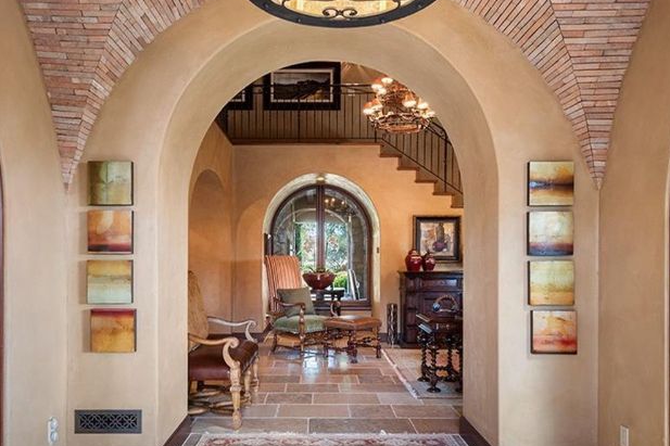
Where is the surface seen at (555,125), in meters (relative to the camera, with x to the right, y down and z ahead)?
(1.43, -0.63, 3.70)

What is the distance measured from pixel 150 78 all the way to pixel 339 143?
6.04 metres

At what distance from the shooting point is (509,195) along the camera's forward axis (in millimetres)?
3663

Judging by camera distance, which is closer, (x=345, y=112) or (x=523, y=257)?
(x=523, y=257)

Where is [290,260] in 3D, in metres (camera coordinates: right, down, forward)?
(-0.76, 0.63, 8.84)

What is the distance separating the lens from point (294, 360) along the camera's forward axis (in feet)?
24.2

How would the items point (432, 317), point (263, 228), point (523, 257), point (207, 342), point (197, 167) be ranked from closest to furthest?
point (523, 257) → point (207, 342) → point (432, 317) → point (197, 167) → point (263, 228)

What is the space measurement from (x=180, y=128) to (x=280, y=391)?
10.1 feet

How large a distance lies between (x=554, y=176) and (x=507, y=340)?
3.65ft

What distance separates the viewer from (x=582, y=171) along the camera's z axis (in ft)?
12.0

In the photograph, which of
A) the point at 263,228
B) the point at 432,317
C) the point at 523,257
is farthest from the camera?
the point at 263,228

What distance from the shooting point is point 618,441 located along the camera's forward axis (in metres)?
3.33

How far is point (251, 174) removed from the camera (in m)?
9.37

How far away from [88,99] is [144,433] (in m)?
2.18

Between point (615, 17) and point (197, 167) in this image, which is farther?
point (197, 167)

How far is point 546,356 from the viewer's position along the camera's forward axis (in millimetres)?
3608

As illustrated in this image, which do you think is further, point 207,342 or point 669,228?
point 207,342

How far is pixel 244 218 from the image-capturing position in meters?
9.34

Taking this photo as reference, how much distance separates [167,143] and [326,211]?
673cm

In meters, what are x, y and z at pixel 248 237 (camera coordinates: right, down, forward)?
(-1.54, 0.26, 9.35)

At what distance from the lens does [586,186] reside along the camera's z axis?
365 cm

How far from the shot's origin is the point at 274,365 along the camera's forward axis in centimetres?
707

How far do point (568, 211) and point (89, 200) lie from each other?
10.4 feet
